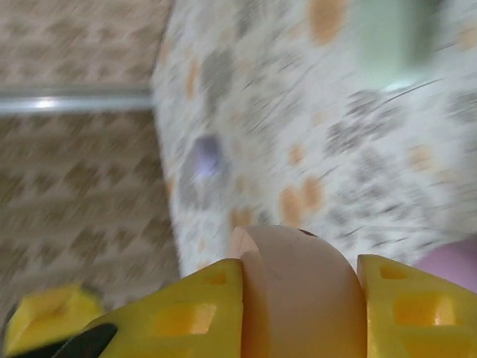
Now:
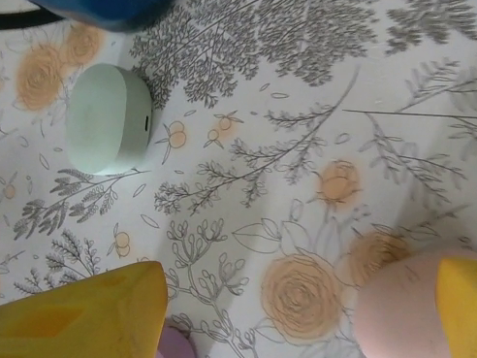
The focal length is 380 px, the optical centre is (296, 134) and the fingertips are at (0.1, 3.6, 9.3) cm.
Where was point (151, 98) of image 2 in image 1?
[425, 4]
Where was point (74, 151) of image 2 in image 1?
[363, 71]
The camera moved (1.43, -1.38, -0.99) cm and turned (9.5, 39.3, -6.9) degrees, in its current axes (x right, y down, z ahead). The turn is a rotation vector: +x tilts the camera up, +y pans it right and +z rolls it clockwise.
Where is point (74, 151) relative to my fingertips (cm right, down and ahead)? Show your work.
Same point in image 1: (363, 71)
Lens distortion: small
Without the rotation = (363, 71) rotated by (-9.5, -39.3, 6.9) degrees = (88, 125)
Parallax in y = 125 - 151 = -26 px
Pixels from centre = 125 - 134 = -9 px
Depth = (focal length · move down - pixels from centre · move ahead) / parallax = (380 · (-1.38) - (-9) · (-0.99)) / (-26) = (-524.4 - 8.91) / (-26) = -533.31 / (-26) = 20.5 cm
Right of the camera = (x - centre x) · depth / focal length = (74 - 296) · 20.5 / 380 = -12.0 cm
Down from the camera = (y - centre y) · depth / focal length = (151 - 134) · 20.5 / 380 = 0.9 cm
From the fingertips = (right, down, depth) - fingertips = (-12.0, 0.9, 20.5) - (0.1, 3.6, 9.3) = (-12.1, -2.7, 11.2) cm
Between the fingers? no
